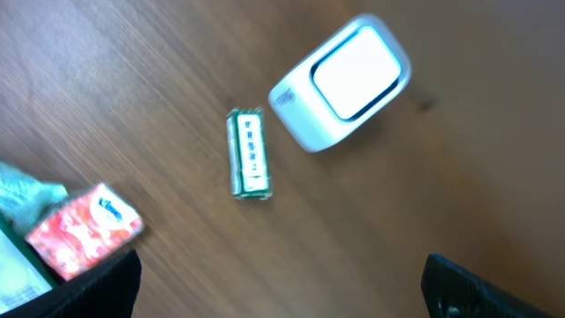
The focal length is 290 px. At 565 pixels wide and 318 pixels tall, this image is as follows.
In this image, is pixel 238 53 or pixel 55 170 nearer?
pixel 55 170

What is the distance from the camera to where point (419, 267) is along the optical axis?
40.4 centimetres

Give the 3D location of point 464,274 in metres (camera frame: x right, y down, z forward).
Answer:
(0.047, 0.030, 0.075)

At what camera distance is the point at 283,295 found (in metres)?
0.332

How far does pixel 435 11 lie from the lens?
33.0 centimetres

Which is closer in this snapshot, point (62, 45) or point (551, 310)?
point (62, 45)

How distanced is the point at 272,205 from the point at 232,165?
66 mm

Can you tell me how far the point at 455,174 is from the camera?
0.445m

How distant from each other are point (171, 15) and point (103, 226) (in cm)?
23.0

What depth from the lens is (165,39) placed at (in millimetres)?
316

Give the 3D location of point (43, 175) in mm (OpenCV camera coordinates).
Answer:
(-219, 15, 265)

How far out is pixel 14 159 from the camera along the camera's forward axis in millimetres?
259

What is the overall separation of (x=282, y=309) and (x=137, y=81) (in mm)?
293

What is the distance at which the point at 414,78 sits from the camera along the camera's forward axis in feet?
1.355

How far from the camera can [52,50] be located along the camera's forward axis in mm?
279

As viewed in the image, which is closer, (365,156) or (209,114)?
(209,114)

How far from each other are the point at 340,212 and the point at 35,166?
322 mm
